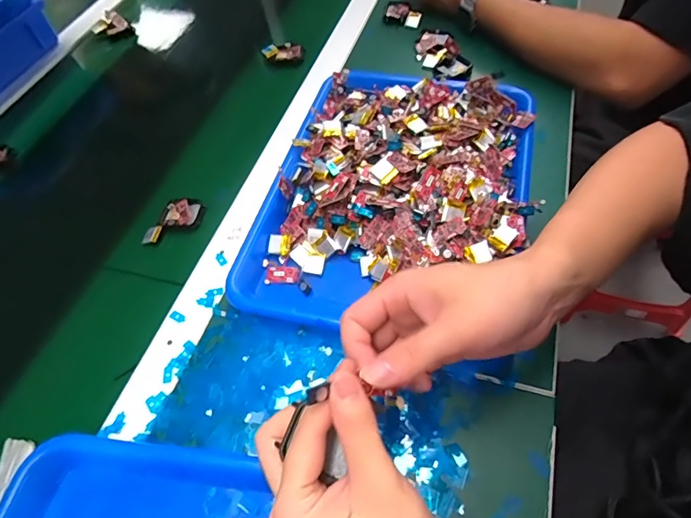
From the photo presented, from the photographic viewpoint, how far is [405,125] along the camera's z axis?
0.454 metres

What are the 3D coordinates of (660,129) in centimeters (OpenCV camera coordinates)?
(24.6, -10.1, 32.0)

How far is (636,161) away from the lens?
0.311 m

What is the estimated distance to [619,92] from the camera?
47.0 centimetres

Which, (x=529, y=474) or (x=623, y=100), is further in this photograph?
(x=623, y=100)

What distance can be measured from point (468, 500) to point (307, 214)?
275mm

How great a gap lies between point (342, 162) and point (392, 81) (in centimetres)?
14.6

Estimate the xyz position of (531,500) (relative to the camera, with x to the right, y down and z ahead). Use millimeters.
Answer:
(130, 169, 293)

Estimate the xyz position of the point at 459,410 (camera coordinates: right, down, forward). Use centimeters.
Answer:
(8.9, 11.8, 33.2)

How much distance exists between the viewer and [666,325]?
92.9 centimetres

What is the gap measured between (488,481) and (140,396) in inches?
11.12

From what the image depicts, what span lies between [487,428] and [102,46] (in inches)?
30.52

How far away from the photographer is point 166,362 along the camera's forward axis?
38.5cm

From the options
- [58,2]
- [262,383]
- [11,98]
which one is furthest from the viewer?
[58,2]

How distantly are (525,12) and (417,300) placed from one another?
458 millimetres

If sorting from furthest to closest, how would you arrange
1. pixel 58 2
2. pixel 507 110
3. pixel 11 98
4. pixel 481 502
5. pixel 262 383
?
pixel 58 2
pixel 11 98
pixel 507 110
pixel 262 383
pixel 481 502

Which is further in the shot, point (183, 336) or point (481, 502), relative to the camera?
point (183, 336)

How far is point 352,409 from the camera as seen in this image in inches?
8.75

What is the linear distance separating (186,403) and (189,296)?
100 mm

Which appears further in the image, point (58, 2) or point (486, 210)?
point (58, 2)

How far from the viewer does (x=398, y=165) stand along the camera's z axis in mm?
398

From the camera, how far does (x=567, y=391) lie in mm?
468

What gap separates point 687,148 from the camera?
0.976 feet
